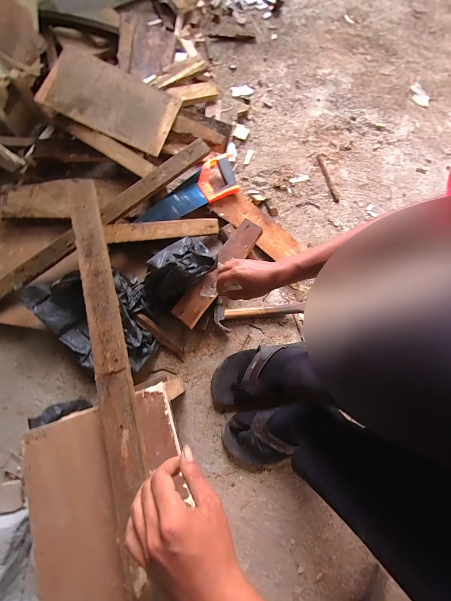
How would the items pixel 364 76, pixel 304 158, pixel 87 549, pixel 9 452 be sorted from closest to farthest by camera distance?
pixel 87 549 < pixel 9 452 < pixel 304 158 < pixel 364 76

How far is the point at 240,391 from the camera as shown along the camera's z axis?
0.553m

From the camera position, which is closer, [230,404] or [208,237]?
[230,404]

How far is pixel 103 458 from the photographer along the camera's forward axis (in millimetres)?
359

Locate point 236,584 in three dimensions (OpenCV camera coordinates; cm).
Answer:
(0.9, 24.1, 20.9)

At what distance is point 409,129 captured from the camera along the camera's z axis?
822 mm

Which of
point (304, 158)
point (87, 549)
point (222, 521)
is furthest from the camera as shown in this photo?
point (304, 158)

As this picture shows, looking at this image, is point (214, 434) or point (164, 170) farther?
point (164, 170)

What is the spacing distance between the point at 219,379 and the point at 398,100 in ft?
3.651

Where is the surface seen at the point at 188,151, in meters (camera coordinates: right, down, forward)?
(-0.099, -0.399, 0.663)

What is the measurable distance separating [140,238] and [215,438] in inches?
20.58

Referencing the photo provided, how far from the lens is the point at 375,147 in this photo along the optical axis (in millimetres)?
816

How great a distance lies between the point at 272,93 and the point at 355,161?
14.85 inches

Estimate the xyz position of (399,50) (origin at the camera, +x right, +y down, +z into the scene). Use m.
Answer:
(0.641, -0.922, 0.909)

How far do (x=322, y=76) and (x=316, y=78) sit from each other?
0.98 inches

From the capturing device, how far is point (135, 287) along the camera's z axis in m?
0.621

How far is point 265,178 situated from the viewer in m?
0.781

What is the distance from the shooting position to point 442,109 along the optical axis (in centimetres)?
84.6

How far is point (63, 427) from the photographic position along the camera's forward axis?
37.5 centimetres

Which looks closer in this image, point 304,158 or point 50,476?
point 50,476

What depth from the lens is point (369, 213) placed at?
75.4 cm

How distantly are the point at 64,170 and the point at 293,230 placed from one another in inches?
27.95

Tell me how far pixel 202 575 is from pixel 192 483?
0.222ft
